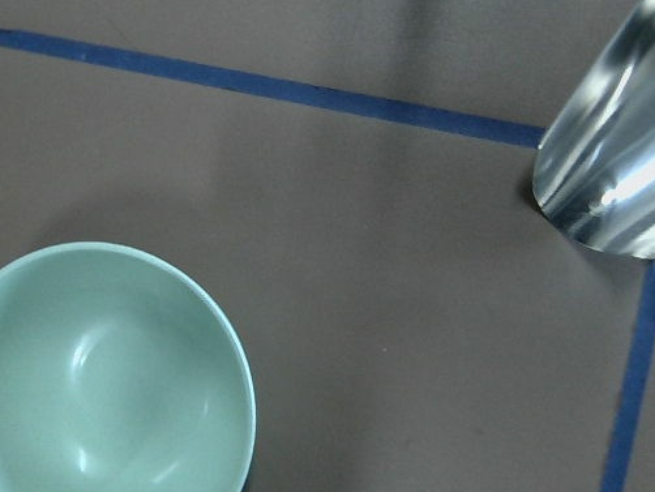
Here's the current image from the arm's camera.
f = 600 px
### Report the depth value at the point at (x=591, y=342). Answer in mm. Reply in plain English.
The point at (x=591, y=342) sits 283 millimetres from the camera.

### what depth is the point at (x=489, y=163) at
Answer in mm. Reply in plain English.
The depth of the point at (x=489, y=163) is 285 millimetres.

### How far are the point at (x=270, y=28) and the point at (x=489, y=163) from each other in mm? Reply in plain English.
Between the point at (x=270, y=28) and the point at (x=489, y=163), the distance is 123 millimetres.

### Has the point at (x=341, y=315) got more than 130 millimetres of space between it and the camera? (Y/N)
Y

### Checking: how far is the point at (x=270, y=28) from my camera right now in mm? Reply in plain English.
The depth of the point at (x=270, y=28) is 291 millimetres.

### What's the z-distance of the point at (x=623, y=349) from the camera in mm? Reply in plain English.
Measured from the camera, the point at (x=623, y=349) is 282 millimetres away.

